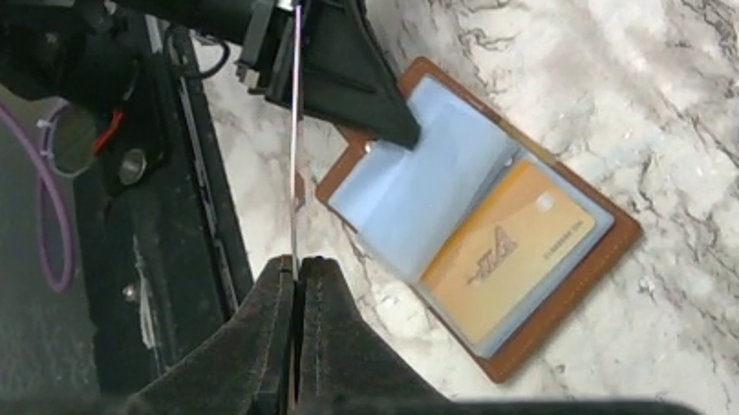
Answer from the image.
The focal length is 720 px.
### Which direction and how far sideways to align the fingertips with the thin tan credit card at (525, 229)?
right 4.0 in

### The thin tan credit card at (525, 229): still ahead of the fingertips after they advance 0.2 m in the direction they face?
nope

